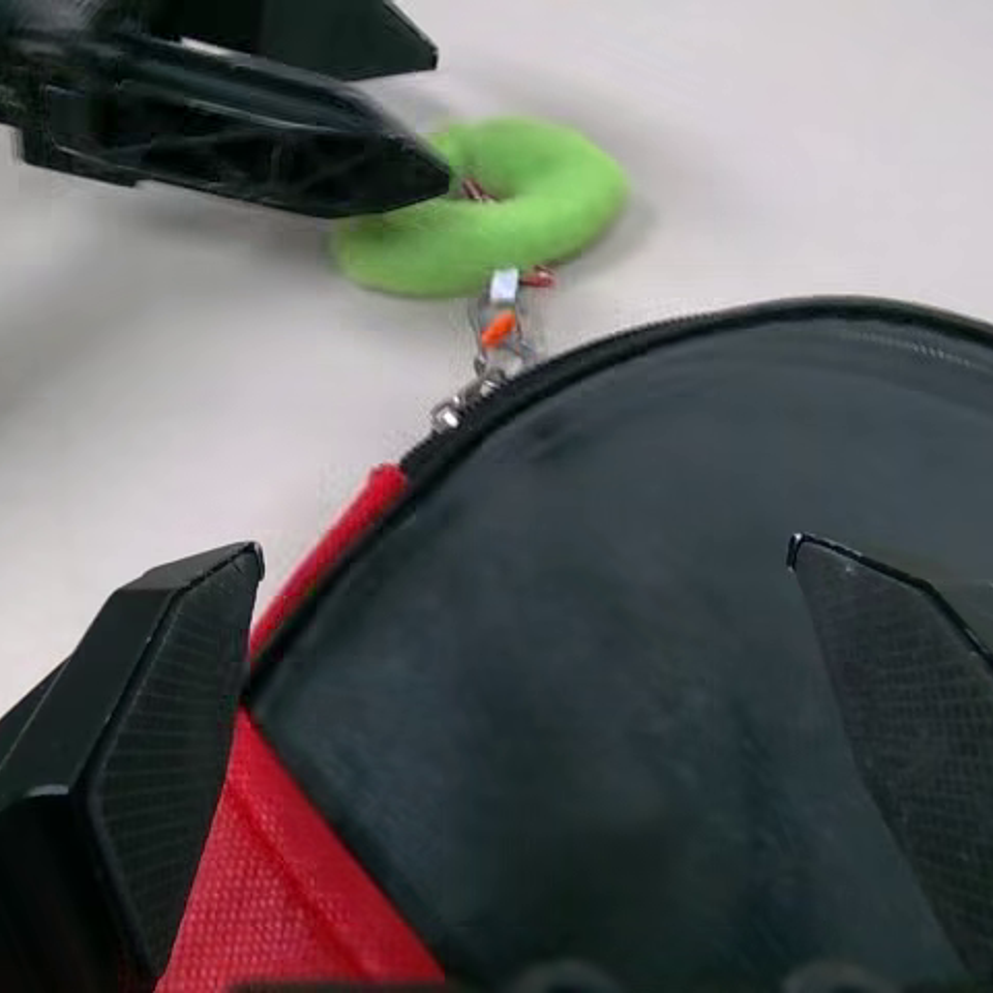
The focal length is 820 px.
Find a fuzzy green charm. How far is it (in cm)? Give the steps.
Location: (561, 191)
Endpoints: (338, 258), (607, 155)
Size in the image = sqrt((607 - 338)**2 + (258 - 155)**2) = 288 px
Real size ~ 8.0 cm
Depth = focal length * real size / size in the image = 820 * 8.0 / 288 = 22.8 cm
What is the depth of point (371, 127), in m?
0.183
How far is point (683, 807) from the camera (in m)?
0.130
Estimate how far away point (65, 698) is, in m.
0.065
